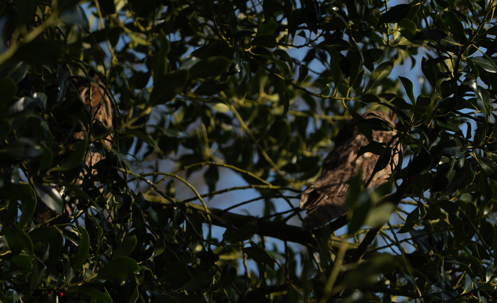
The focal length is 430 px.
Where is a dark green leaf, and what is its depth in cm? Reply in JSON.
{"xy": [435, 38], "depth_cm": 65.3}
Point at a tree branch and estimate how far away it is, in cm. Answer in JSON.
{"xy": [262, 224], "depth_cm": 100.9}
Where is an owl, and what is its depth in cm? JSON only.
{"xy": [99, 115], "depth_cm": 104.6}
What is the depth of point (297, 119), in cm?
150.0
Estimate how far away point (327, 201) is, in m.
0.965
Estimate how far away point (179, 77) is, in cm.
46.9
